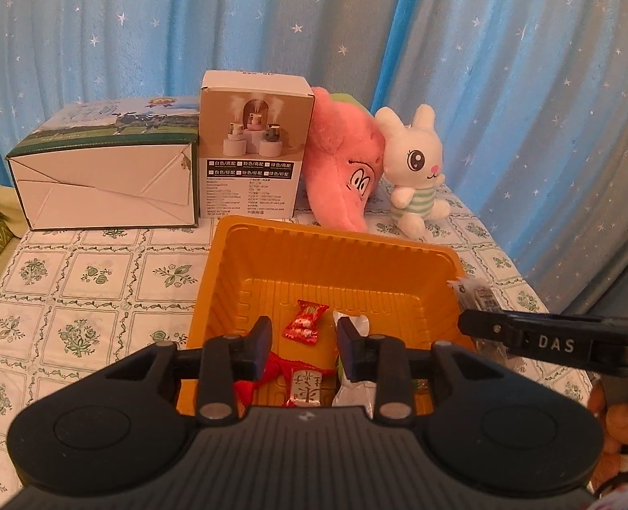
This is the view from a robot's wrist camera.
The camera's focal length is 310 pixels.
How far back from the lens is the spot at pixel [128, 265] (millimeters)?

317 millimeters

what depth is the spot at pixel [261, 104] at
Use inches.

12.4 inches

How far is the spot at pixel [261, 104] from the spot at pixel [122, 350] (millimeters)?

303 millimeters

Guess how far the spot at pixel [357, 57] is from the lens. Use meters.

0.466 meters

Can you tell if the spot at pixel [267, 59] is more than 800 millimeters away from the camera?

no

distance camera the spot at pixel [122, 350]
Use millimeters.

244 millimeters

